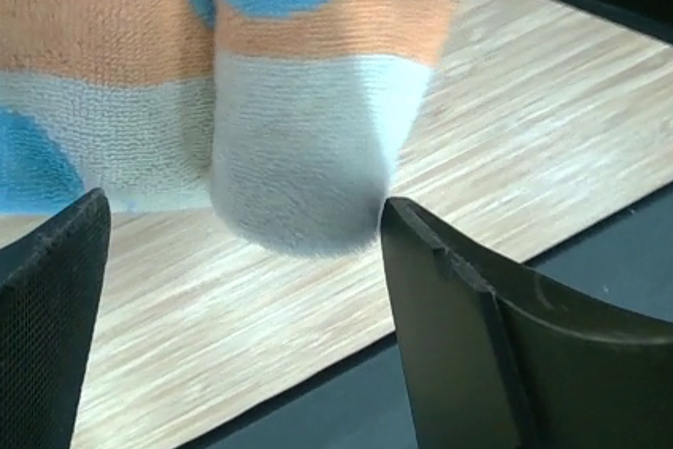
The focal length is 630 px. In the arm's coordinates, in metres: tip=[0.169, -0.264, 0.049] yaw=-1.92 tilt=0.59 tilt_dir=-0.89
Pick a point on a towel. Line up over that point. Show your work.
Towel: at (156, 7)
Going straight down, the gripper lands at: (247, 204)
Offset right in the picture ≈ -0.015 m
Offset up in the picture ≈ 0.045 m
Picture right, in the arm's axes = (cos(yaw), sin(yaw)) = (cos(-1.92), sin(-1.92)) = (-0.342, -0.940)
Picture up, in the arm's axes = (-sin(yaw), cos(yaw)) = (0.940, -0.342)
Move = offset right × picture right + offset up × picture up = -0.015 × (-0.342, -0.940) + 0.045 × (0.940, -0.342) = (0.047, -0.001) m
Goal = tip + move = (0.169, -0.264) + (0.047, -0.001) = (0.216, -0.265) m
Length of the move = √(0.047² + (-0.001)²) = 0.047 m
Lined up to begin with (within 0.02 m)? 0.047 ≥ 0.02, so no
